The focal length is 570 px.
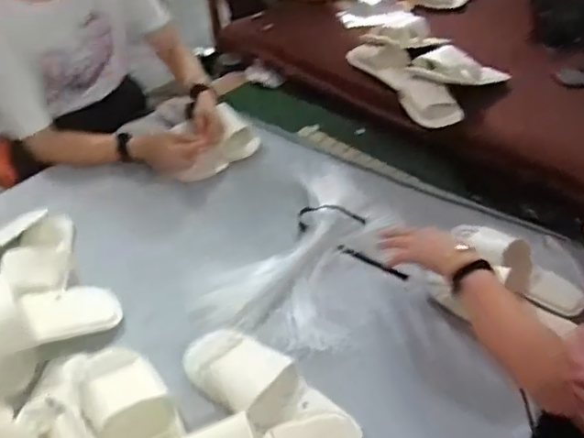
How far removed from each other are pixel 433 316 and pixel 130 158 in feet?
1.999

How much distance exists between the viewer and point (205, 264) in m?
1.096

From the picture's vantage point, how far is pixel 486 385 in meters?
0.798

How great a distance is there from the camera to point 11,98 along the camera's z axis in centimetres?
109.6

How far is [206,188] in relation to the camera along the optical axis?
1086mm

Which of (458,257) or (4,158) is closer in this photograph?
(458,257)

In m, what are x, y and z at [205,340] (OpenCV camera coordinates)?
(-0.122, 0.172, 0.811)

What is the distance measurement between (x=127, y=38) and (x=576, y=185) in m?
0.893

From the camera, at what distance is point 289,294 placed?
90.2 cm

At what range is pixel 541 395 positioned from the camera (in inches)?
27.27

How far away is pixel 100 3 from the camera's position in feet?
3.620

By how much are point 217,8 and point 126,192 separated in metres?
0.832

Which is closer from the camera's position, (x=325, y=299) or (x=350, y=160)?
(x=325, y=299)

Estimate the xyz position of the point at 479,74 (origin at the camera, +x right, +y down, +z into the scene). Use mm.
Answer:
(365, -282, 1110)

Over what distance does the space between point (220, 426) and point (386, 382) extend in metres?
0.255

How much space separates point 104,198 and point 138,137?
0.131 m

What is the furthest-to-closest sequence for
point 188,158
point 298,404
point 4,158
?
point 4,158 > point 188,158 > point 298,404

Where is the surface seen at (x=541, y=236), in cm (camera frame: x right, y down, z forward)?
(43.6, 3.1, 99.3)

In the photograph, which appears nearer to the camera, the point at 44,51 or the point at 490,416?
the point at 490,416

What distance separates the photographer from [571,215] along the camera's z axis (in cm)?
97.8

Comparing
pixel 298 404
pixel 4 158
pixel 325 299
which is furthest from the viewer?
pixel 4 158

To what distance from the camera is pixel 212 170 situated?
3.625ft

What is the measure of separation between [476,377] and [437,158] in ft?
1.426
